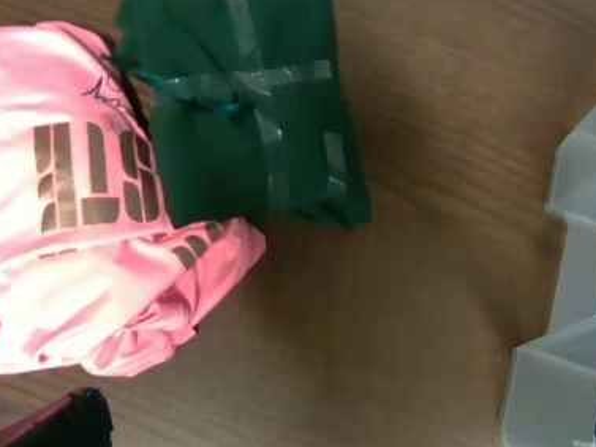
Query: Would you say the surface at (490, 10) or the surface at (367, 262) is farther from the camera? Reply in plain English.
Result: It's the surface at (490, 10).
Query: Let me know the depth of the surface at (108, 187). I need it in centimetres. Reply in plain English.
Result: Approximately 29.5 centimetres.
Query: depth from camera for the surface at (196, 397)
I need it in centimetres. Reply in plain English.
Result: 30.5 centimetres, roughly.
Query: How much distance separates the camera from the surface at (275, 193)? I need it in centimetres. Reply in plain English.
Result: Roughly 30.0 centimetres.
Query: Along the viewing direction, how far away is the surface at (386, 261)? I need it in centimetres. Reply in plain English.
Result: Looks like 33.7 centimetres.
